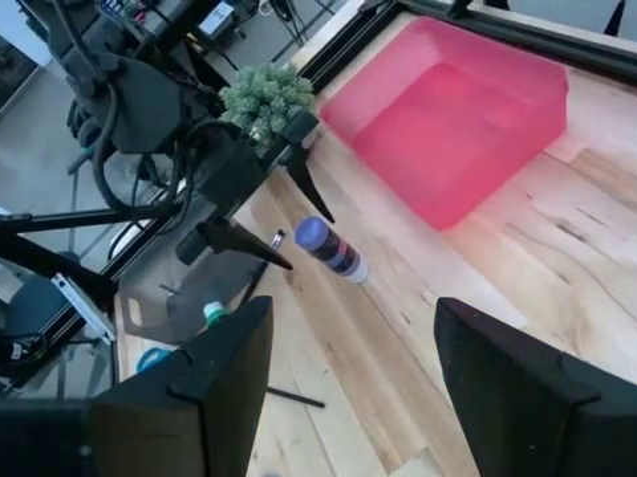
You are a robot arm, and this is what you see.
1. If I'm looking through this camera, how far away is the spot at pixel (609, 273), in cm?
34.5cm
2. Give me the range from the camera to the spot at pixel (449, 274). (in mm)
428mm
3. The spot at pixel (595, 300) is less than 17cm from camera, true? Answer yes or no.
no
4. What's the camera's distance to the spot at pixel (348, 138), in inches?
24.4in
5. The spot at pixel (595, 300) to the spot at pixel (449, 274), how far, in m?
0.126m
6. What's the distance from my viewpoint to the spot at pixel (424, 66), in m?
0.601m
